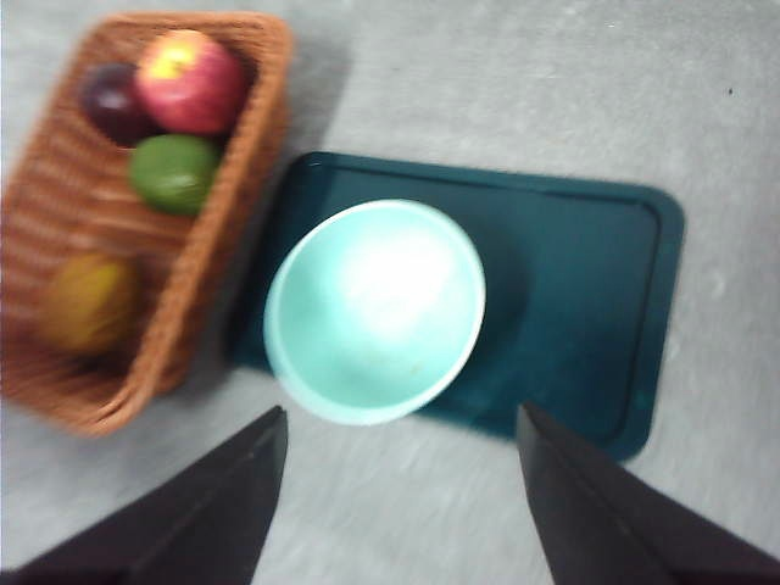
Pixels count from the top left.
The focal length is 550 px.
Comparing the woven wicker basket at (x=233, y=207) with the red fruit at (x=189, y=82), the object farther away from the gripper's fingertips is the red fruit.
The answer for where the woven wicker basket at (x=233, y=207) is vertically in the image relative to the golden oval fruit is up.
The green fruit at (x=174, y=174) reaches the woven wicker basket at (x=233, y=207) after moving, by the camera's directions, 4 cm right, 2 cm down and 0 cm back.
